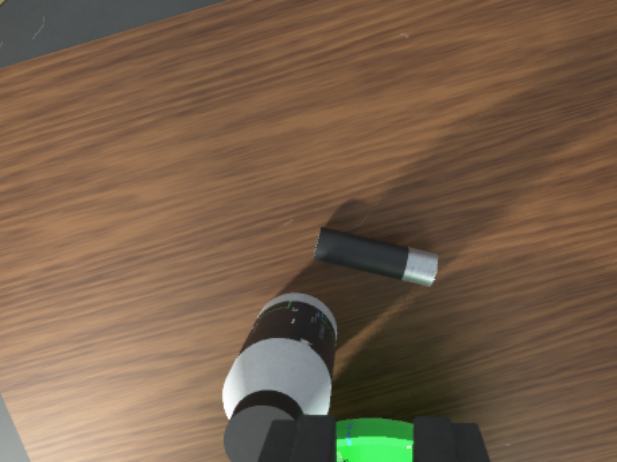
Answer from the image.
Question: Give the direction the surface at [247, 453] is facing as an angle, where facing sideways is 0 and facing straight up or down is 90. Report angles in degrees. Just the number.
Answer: 90

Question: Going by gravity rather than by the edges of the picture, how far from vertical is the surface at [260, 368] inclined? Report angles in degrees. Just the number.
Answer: 24

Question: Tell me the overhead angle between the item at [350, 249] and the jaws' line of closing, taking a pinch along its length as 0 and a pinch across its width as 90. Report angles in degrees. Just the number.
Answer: 13

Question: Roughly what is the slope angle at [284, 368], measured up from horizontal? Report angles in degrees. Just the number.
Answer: 66

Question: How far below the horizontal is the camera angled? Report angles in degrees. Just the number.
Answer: 78

